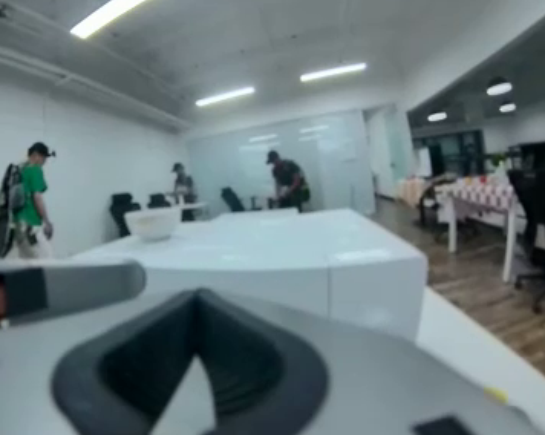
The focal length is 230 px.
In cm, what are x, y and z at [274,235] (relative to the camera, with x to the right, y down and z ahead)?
(0.4, 2.7, 36.6)

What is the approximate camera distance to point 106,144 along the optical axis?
299.9 centimetres

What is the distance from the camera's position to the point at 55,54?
5.397ft

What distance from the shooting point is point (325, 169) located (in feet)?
17.18

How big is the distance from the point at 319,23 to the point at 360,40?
1.07m

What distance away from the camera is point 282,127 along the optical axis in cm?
516.5

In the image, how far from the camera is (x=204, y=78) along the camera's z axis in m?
4.40

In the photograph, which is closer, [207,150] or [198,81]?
[198,81]

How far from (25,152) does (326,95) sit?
5779mm

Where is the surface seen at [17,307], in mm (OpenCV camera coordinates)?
(-100, 45, 57)

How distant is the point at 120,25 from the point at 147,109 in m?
1.64

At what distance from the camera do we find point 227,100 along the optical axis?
16.872ft

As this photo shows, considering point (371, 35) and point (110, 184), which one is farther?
point (371, 35)

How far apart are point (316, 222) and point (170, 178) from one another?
16.655ft

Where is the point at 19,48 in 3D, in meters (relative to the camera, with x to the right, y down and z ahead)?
(-2.823, -1.948, 1.126)

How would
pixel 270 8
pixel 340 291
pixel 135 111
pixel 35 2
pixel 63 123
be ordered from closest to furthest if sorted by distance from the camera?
pixel 340 291, pixel 35 2, pixel 63 123, pixel 270 8, pixel 135 111

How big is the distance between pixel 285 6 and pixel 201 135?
3521mm

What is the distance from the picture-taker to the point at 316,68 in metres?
4.62

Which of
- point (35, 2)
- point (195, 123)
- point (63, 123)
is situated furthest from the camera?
point (195, 123)

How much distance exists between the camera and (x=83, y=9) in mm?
1495

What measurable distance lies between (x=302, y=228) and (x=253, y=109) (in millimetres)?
5432

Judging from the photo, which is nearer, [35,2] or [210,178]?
[35,2]

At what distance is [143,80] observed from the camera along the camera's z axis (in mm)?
3556
